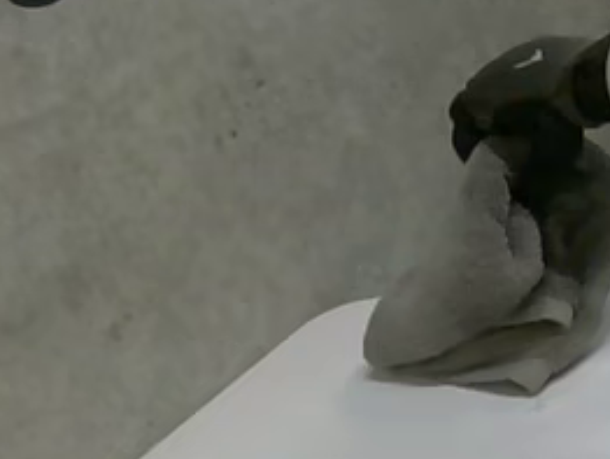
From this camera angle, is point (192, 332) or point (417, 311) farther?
point (192, 332)

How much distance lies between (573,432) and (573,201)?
166mm

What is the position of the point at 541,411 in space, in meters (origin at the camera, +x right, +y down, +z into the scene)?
(0.140, 0.108, 0.538)

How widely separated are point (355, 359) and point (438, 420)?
0.191 m

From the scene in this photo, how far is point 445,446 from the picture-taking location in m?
0.551

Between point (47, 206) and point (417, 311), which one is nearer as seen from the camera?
point (417, 311)

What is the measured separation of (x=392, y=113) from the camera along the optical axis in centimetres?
113.9

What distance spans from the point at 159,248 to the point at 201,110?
6.12 inches

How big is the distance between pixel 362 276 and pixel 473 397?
0.450 m

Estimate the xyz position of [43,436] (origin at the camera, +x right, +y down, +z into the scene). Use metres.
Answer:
(-0.214, 0.170, 0.740)

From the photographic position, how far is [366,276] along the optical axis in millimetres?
1052

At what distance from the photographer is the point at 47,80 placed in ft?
2.656

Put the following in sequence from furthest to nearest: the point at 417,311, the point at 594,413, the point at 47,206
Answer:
the point at 47,206
the point at 417,311
the point at 594,413

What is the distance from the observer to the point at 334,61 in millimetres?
1083

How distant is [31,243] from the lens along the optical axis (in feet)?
2.520

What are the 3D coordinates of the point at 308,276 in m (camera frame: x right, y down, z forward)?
(0.004, 0.051, 0.986)

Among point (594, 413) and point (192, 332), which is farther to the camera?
point (192, 332)

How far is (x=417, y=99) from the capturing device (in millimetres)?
1183

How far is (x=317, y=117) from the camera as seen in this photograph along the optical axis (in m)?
1.045

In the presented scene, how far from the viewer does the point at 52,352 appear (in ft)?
2.499

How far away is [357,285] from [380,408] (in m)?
0.391

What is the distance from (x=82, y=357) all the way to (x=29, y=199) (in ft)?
0.465

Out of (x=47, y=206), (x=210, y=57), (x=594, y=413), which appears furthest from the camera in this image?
(x=210, y=57)
